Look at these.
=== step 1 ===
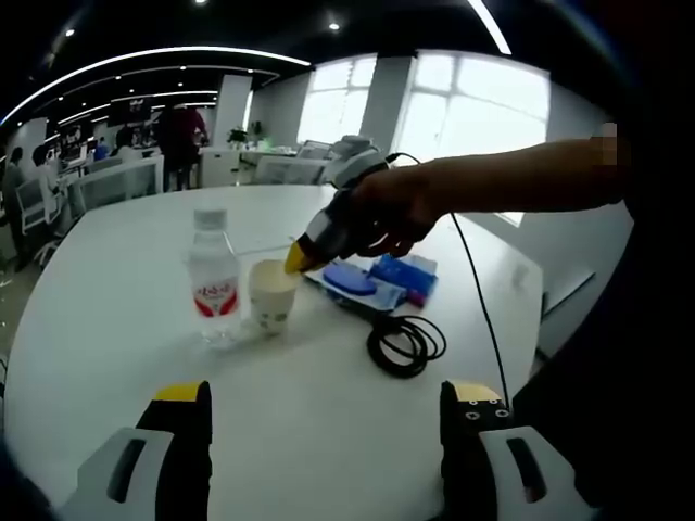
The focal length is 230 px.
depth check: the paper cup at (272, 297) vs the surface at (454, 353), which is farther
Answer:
surface at (454, 353)
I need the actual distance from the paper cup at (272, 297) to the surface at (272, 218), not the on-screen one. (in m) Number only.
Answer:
0.445
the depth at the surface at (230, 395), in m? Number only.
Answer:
0.218
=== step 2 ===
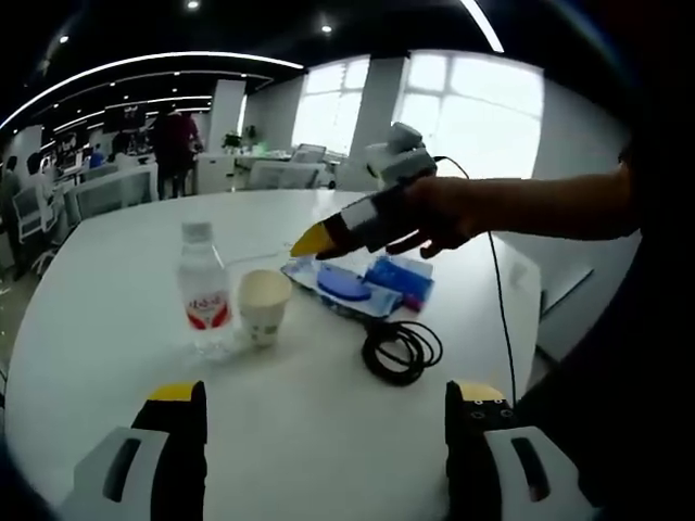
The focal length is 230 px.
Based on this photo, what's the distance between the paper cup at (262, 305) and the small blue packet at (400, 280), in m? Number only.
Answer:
0.297
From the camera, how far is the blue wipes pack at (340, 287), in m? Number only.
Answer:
0.412
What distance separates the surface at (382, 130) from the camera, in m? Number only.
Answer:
2.786
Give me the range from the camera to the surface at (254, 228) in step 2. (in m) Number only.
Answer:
0.611
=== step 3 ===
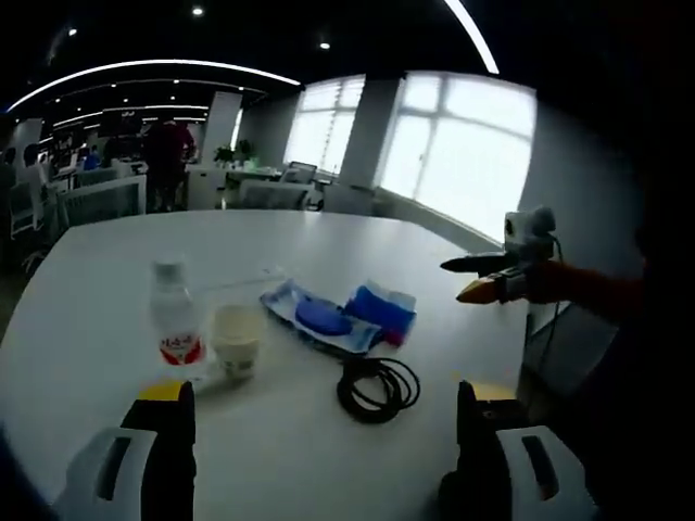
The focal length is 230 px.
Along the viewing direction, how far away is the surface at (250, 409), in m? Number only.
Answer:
0.241
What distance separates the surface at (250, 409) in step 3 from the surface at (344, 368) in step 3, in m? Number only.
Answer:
0.157
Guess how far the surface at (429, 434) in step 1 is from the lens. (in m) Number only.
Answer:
0.213
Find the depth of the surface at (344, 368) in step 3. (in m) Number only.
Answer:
0.338
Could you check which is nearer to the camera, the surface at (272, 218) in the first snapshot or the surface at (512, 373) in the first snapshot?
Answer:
surface at (512, 373) in the first snapshot
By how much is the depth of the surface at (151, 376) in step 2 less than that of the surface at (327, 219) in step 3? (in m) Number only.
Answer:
0.888
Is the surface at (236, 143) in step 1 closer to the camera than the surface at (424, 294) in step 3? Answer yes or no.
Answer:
No.
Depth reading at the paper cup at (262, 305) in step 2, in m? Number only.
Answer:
0.251
